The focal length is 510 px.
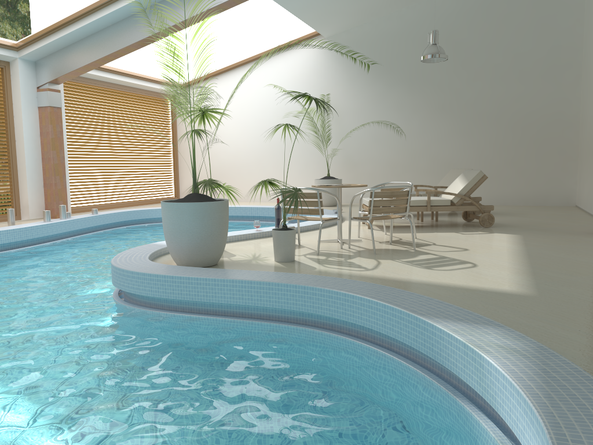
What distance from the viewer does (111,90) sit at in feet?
41.5

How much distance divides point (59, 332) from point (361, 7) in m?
9.91

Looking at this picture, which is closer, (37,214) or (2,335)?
(2,335)

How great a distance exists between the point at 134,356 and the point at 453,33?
35.8 ft

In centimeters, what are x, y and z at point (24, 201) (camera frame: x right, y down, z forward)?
(-528, -41, 996)

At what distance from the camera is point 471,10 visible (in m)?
11.5

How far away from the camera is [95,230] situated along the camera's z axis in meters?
10.1

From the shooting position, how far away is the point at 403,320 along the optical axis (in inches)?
124

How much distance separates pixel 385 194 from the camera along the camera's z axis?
567 cm

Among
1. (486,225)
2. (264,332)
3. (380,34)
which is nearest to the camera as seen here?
(264,332)

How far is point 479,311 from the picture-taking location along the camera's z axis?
3.37 m

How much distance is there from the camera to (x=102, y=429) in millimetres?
2427

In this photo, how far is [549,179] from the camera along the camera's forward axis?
37.2ft

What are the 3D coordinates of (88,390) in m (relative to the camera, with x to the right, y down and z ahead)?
(-1.16, 0.94, 2.86)

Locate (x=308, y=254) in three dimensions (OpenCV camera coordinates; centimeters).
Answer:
(14, 35, 566)

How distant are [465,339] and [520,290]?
1.57 meters

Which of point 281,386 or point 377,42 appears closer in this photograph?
point 281,386

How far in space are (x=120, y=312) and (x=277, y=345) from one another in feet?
5.40

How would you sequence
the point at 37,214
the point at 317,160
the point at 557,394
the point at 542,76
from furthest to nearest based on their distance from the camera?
1. the point at 317,160
2. the point at 542,76
3. the point at 37,214
4. the point at 557,394

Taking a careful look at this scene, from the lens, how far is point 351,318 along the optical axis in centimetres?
359

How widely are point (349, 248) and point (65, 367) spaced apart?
350 centimetres

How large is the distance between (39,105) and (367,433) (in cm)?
992
